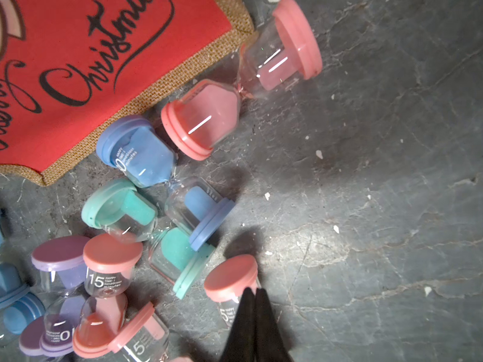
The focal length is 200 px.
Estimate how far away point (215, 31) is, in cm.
14.2
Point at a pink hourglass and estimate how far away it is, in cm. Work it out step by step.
Position in the image: (279, 53)
Edges: (178, 147), (310, 27)
Size in pixels = √((310 − 178)² + (147 − 27)²) = 178 px
Real size ≈ 9.9 cm
Depth = focal length × real size ÷ size in pixels = 200 × 9.9 ÷ 178 = 11.1 cm
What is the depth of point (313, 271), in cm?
17.2
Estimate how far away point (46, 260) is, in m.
0.178
